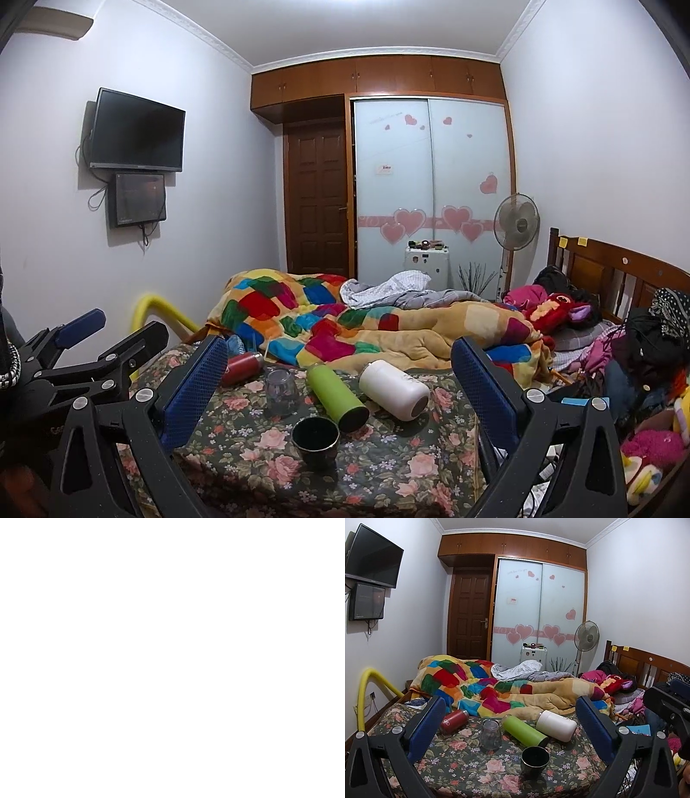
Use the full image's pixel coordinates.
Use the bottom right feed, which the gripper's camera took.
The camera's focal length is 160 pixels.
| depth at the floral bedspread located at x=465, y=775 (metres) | 0.31 |
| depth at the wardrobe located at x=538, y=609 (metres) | 2.32 |
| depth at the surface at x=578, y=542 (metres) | 2.03 |
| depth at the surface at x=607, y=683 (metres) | 1.13 |
